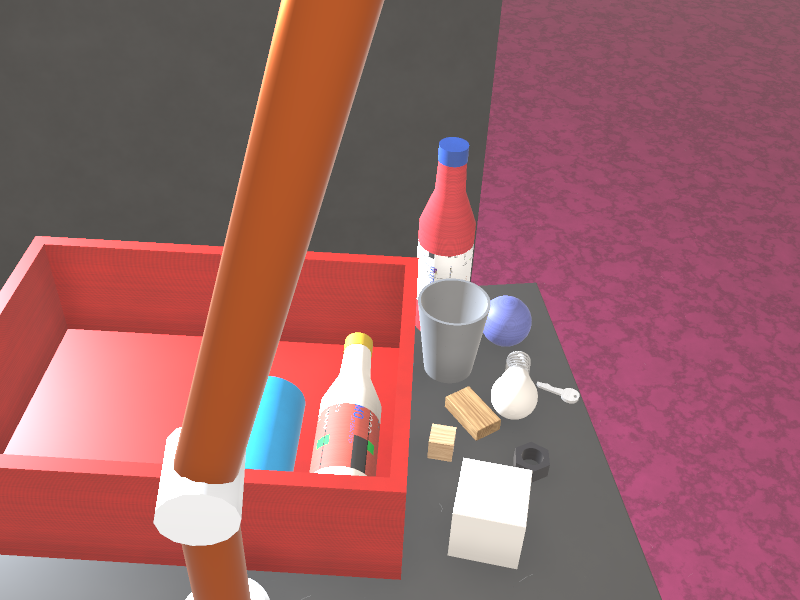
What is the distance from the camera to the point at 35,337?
0.881m

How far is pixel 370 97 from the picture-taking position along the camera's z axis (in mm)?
1259

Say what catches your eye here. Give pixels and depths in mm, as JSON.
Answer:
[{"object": "cube", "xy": [441, 442], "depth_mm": 827}, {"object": "ball", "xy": [507, 321], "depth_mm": 931}]

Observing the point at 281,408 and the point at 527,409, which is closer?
the point at 281,408

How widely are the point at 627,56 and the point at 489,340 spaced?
9.018 feet

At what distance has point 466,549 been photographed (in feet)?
2.450

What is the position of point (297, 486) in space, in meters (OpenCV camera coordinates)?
(-0.079, 0.144, 0.663)

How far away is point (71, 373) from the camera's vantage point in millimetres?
910

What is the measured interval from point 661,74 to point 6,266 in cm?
264.3

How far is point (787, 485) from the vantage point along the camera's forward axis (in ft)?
5.864

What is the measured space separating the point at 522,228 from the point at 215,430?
2.034 meters

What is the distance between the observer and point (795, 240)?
2470mm

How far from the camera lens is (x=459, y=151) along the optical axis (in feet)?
2.763

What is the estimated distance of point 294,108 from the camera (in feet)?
1.246

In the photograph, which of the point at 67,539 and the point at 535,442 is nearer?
the point at 67,539

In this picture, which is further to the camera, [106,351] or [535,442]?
[106,351]

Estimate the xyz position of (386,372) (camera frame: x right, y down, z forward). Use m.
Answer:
(-0.015, 0.078, 0.927)

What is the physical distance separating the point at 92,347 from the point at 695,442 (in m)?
1.372
